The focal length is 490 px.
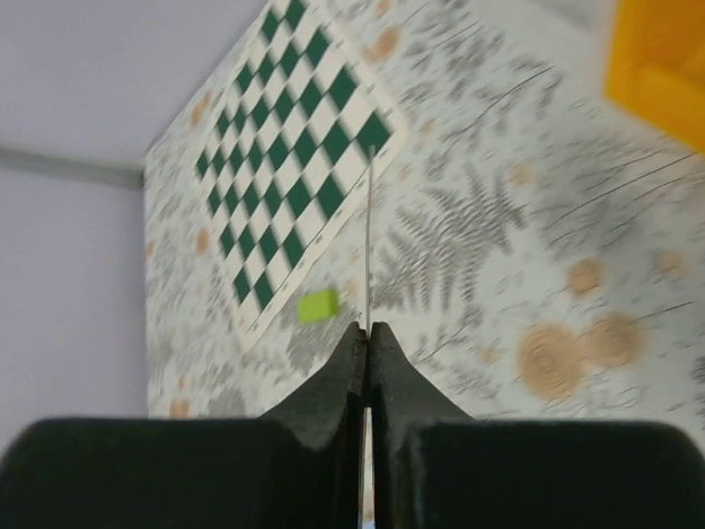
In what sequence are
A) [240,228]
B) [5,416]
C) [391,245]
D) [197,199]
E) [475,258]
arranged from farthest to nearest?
[5,416] > [197,199] > [240,228] > [391,245] > [475,258]

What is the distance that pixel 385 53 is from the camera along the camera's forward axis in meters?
0.426

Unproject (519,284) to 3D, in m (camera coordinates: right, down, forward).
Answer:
(0.108, 0.013, 0.309)

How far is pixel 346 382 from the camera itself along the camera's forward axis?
0.093 m

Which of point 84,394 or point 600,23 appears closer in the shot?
point 600,23

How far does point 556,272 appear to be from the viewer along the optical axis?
0.291 m

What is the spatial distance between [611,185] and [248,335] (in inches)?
16.79

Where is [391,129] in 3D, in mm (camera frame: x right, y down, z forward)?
(34, -114, 411)

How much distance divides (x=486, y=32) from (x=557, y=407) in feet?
0.851

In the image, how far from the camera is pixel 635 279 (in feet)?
0.837

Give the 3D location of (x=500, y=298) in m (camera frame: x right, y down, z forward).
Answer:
(0.098, 0.022, 0.319)

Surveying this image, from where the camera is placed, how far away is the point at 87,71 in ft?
2.275

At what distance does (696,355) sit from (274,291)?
1.306 ft

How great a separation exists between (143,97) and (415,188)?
1.858 ft

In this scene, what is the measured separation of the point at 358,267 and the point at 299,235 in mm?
99

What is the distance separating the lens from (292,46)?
54.3 cm

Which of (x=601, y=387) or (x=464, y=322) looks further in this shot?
(x=464, y=322)

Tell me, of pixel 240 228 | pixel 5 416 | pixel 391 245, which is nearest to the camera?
pixel 391 245

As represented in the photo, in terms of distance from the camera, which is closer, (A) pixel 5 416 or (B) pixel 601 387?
(B) pixel 601 387

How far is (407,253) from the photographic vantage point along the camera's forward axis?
0.387 meters

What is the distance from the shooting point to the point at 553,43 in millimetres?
301

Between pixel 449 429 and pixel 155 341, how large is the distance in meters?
0.858

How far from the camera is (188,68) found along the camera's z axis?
710 mm
